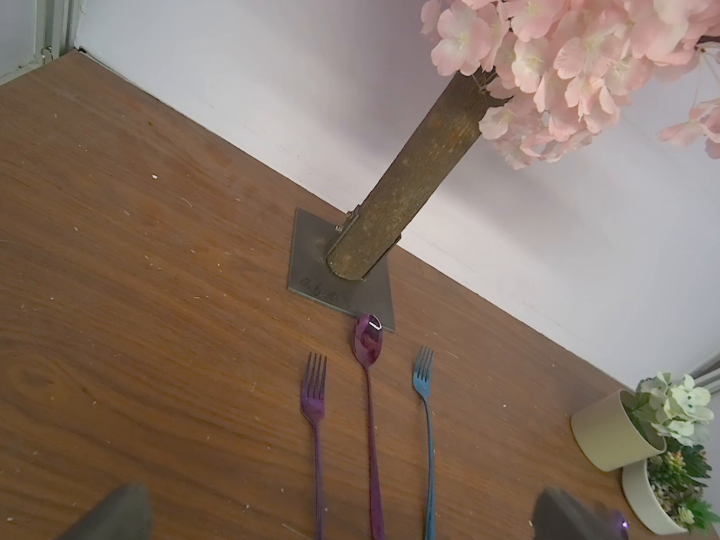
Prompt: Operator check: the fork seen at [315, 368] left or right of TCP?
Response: Left.

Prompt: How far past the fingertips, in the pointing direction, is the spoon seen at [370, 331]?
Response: About 0.321 meters.

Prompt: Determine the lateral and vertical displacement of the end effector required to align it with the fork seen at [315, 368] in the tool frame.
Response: Left by 0.023 meters, down by 0.183 meters.

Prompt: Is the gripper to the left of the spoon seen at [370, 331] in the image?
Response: Yes.

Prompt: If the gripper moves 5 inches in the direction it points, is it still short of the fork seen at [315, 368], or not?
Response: Yes.

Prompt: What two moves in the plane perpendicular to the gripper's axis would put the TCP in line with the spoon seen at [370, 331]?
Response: Right by 0.038 meters, down by 0.182 meters.

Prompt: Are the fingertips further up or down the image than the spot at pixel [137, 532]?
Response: Up.

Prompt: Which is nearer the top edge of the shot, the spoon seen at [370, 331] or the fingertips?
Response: The spoon seen at [370, 331].

